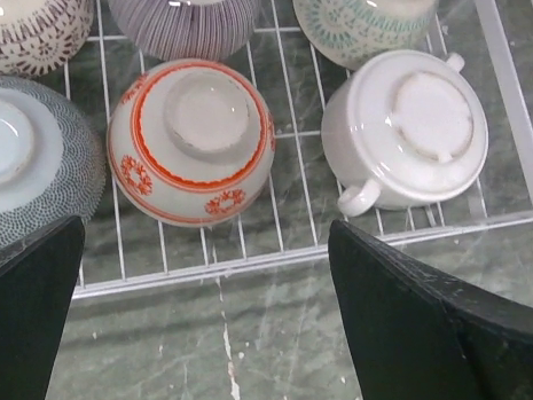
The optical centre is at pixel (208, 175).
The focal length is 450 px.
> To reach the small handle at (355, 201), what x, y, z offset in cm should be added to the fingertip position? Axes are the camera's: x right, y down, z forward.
(9.3, -0.2, 14.0)
